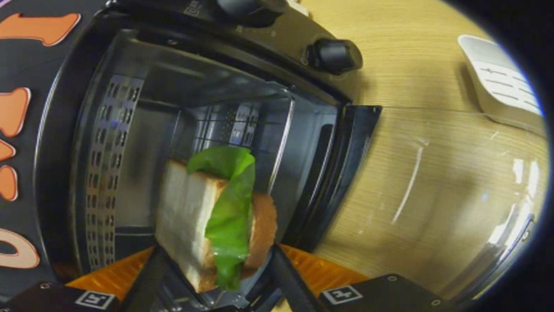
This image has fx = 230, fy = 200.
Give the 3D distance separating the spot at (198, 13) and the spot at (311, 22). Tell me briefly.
Estimated: 8.6 centimetres.
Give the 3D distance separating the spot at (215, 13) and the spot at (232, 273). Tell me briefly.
Estimated: 17.0 centimetres.
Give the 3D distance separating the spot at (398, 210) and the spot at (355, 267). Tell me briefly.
Estimated: 6.7 centimetres.
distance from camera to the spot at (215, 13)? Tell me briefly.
Maybe 8.7 centimetres.
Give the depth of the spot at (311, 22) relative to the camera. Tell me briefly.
13.5 centimetres.
